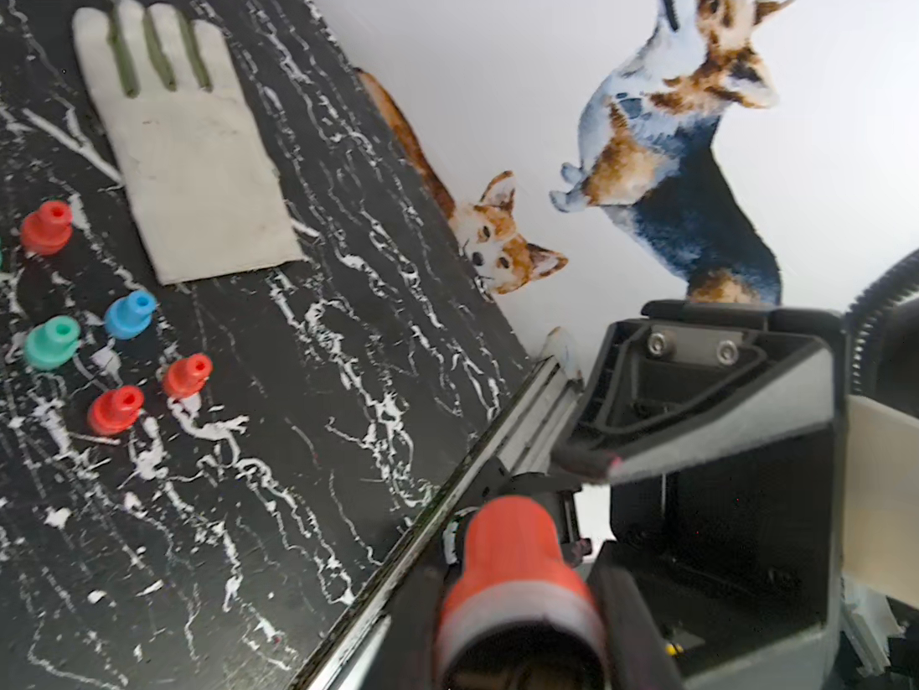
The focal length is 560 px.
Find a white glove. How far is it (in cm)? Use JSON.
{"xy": [184, 137], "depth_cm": 49.4}
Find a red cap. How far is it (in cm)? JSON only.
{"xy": [44, 230], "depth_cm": 37.2}
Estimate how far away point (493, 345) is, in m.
0.71
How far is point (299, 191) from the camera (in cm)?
57.8
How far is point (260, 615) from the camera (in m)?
0.40
